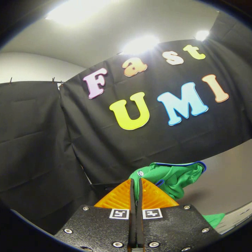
> quick q: pixel (x=100, y=103) farther from cam than pixel (x=204, y=120)? (Y/N)
Y
> quick q: pixel (x=132, y=203) farther from cam than pixel (x=57, y=148)? (Y/N)
N
> quick q: pixel (x=98, y=49) farther from cam than pixel (x=64, y=74)? (Y/N)
Y
> How far is pixel (x=117, y=74) from where the picture was taken?
1030 mm
> Tell me how far it is between pixel (x=117, y=74) and pixel (x=132, y=203).
1163 mm
